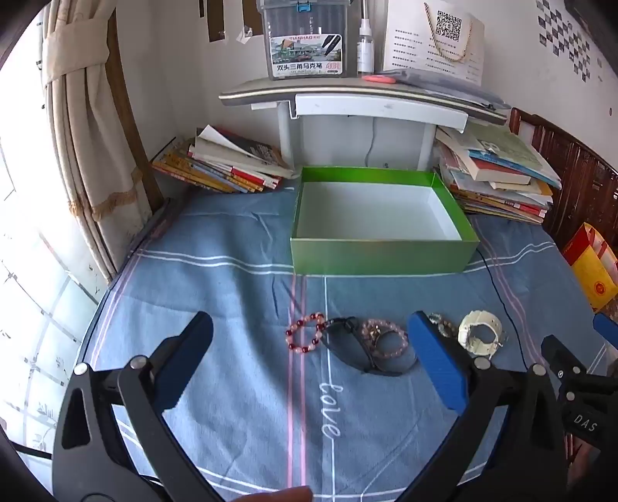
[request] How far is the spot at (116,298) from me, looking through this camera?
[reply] Approximately 12.5 in.
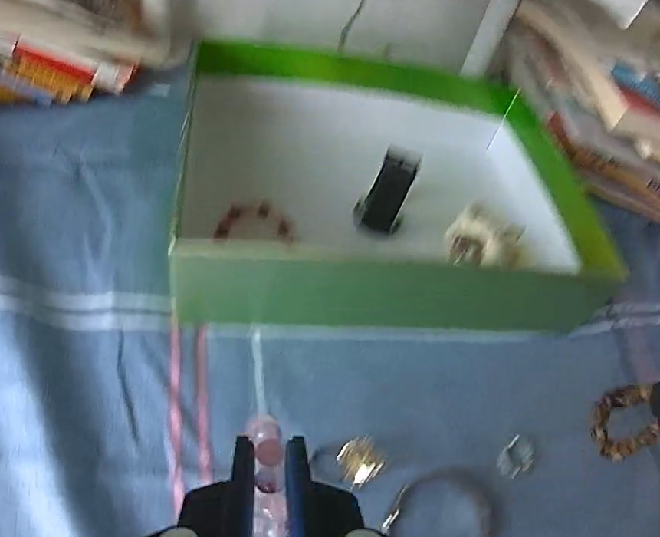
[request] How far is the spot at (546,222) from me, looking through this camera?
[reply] Approximately 14.0 in.
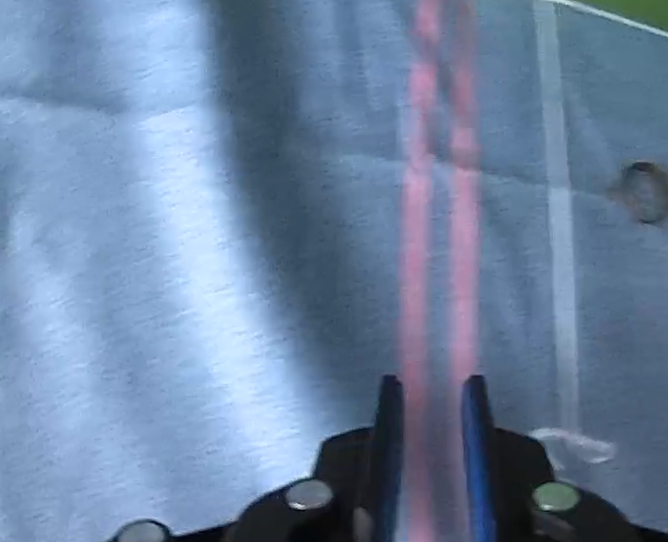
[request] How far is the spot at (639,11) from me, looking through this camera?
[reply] Approximately 6.9 in.
